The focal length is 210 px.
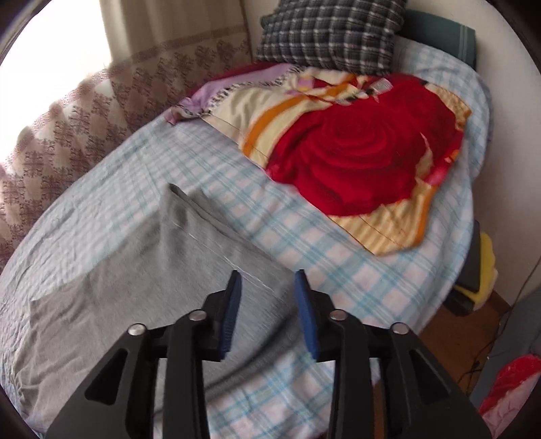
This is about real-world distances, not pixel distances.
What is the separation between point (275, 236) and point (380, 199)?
11.1 centimetres

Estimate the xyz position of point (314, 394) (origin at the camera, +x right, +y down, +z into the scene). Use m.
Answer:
(0.032, 0.117, 0.105)

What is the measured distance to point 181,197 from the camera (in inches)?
10.15

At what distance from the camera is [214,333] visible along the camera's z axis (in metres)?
0.069

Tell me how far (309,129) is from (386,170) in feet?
0.383

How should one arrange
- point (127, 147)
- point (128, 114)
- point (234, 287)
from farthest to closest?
point (128, 114) → point (127, 147) → point (234, 287)

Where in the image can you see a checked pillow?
(328,34)

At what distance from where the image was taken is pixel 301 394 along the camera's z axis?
10.7cm

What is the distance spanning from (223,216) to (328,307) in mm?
194

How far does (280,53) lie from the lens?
1.406 feet

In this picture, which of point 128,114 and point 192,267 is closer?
point 192,267

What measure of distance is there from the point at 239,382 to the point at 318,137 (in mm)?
257

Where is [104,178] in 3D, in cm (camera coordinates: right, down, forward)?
(-43.7, -12.2, 42.9)

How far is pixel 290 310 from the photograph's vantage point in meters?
0.146

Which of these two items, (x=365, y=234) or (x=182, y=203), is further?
(x=182, y=203)

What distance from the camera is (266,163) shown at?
28.1cm

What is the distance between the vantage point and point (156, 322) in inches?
7.27

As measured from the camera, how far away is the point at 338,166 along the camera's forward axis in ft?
0.658

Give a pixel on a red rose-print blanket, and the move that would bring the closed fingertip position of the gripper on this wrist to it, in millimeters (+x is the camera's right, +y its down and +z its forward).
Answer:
(355, 162), offset (87, -98, 62)

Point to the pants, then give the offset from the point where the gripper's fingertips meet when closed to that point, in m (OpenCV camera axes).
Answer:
(145, 287), offset (-0.150, 0.042, 0.089)
